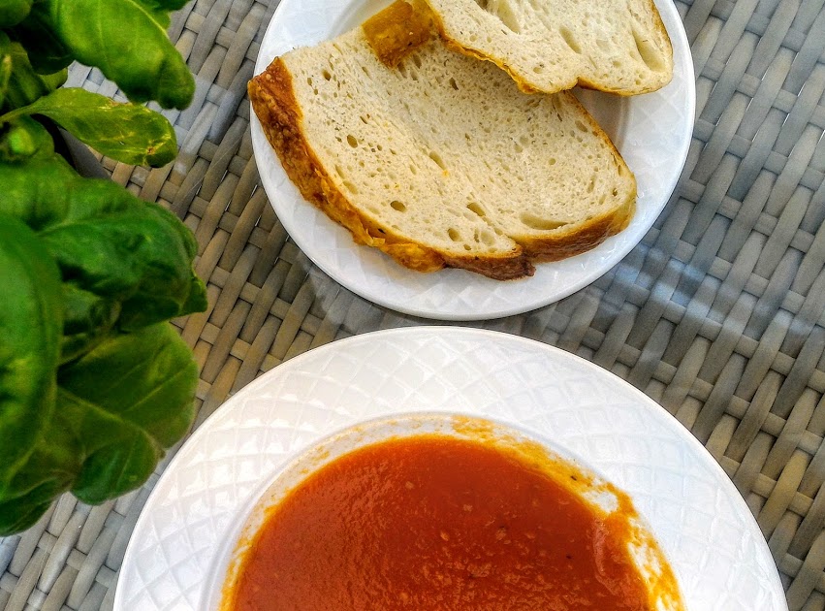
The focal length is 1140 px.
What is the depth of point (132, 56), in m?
0.301
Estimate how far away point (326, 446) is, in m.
0.446
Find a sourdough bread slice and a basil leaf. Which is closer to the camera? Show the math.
Sourdough bread slice: at (441, 156), depth ≈ 45.0 cm
Basil leaf: at (127, 407), depth ≈ 31.2 cm
Comparison: 31.2 < 45.0
Answer: basil leaf
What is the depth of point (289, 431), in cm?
43.7
